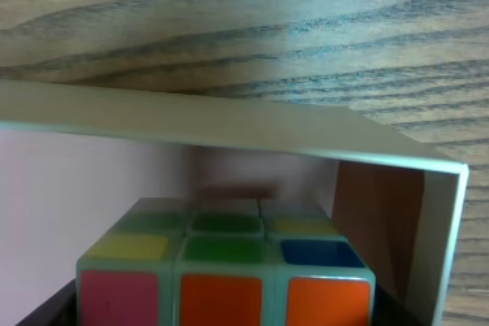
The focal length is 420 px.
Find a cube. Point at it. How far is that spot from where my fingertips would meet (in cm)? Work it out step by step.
Where the fingertips would meet: pixel (217, 303), depth ≈ 9.5 cm
Cube: pixel (224, 275), depth ≈ 7.7 cm
Ahead = object depth - fingertip depth = 7.7 - 9.5 = -1.8 cm
Right of the fingertips ≈ 0.1 cm
Down from the fingertips ≈ -1.2 cm
Distance = √(ahead² + right² + down²) = √((-1.8)² + 0.1² + (-1.2)²) = 2.2 cm
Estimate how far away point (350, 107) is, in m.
0.166
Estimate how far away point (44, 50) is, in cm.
16.9
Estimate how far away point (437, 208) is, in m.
0.085
